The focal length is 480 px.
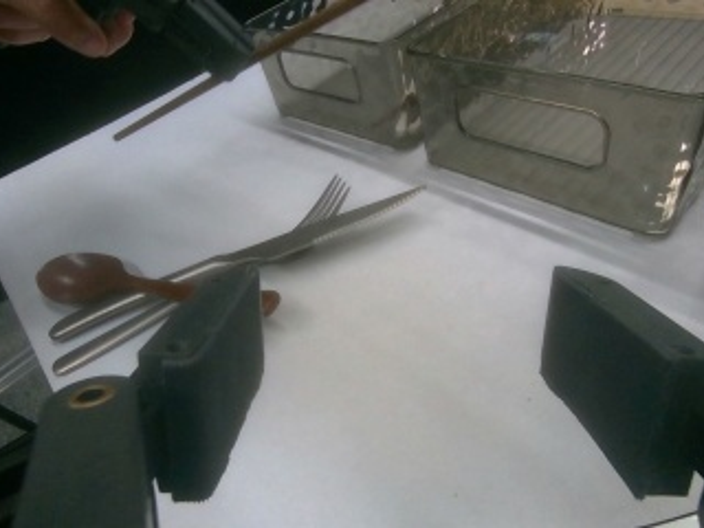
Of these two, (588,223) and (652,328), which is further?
(588,223)

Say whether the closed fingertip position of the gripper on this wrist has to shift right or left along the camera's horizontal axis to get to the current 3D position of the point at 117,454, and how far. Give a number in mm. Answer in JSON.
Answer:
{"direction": "left", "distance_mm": 38}

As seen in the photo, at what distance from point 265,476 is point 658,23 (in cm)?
43.7

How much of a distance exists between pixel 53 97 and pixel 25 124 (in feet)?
0.28

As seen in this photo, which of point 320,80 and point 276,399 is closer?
point 276,399

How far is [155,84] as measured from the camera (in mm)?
1172

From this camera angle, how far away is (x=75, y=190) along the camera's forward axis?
405 millimetres

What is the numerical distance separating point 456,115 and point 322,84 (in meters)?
0.12

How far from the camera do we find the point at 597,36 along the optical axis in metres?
0.39

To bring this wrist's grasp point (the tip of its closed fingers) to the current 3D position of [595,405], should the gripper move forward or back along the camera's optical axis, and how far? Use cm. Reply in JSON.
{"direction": "back", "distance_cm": 3.1}

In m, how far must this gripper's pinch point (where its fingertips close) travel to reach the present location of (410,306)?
0.13

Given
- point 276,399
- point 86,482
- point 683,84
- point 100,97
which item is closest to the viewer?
point 86,482

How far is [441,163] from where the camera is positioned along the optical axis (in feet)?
1.00

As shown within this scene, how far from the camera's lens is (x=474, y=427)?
0.19m

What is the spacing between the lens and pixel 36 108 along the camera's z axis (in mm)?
1065

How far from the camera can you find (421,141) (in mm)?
335

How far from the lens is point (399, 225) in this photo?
28.2cm

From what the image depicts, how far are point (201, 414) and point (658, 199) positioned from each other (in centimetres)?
22.4

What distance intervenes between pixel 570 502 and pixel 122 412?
0.16 metres

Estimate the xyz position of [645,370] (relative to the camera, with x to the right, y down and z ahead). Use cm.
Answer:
(4.2, 1.5, 6.8)

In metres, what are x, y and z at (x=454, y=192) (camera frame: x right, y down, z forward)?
(0.062, -0.043, 0.290)

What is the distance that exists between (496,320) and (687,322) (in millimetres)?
78

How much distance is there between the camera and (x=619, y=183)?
0.22 m

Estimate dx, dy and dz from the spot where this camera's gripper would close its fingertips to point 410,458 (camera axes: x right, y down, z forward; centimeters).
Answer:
(1.2, 6.9, 7.2)

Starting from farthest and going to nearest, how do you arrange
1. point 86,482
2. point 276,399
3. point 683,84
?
point 683,84 > point 276,399 > point 86,482

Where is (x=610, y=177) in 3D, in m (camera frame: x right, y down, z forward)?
(0.122, -0.041, 0.222)

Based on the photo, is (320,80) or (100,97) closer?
(320,80)
